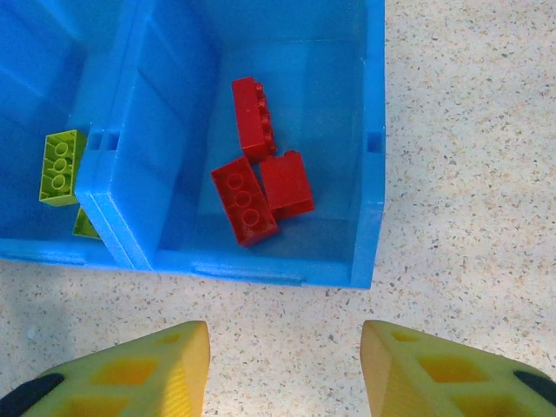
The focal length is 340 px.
What distance separates point 350,331 from the camera in cm? No need to be exact. Say it as you would aloud.
Answer:
twenty-five centimetres
If I'm looking through this camera, how far away is point 338,175 in cm? No need to be exact. Say it as you would aloud.
Answer:
twenty-eight centimetres
In this picture, how far from the camera is point 395,77 in cm? No need to be exact. Say it as you would aloud.
Answer:
twenty-nine centimetres
Between point 56,261 and point 395,77, what's the distance in cm? No need to be exact. Say it as you would aloud.
Answer:
thirty-two centimetres
Straight-line distance, point 338,175 to point 322,388 in cm? No need to be exact. Say it as you would aloud.
Answer:
sixteen centimetres
Please report the distance between the lens and point 322,388. Report lengths in cm. No need to be exact. Say it as you would aloud.
Answer:
twenty-four centimetres
How far back from the lens is point 525,221 in cm? No need to be exact. Say it as you would aloud.
Answer:
twenty-five centimetres
In three-dimensional space, how far apart are point 260,350 and point 525,221 in cm? No need to be exact. Say it as you would aloud.
Answer:
twenty-two centimetres
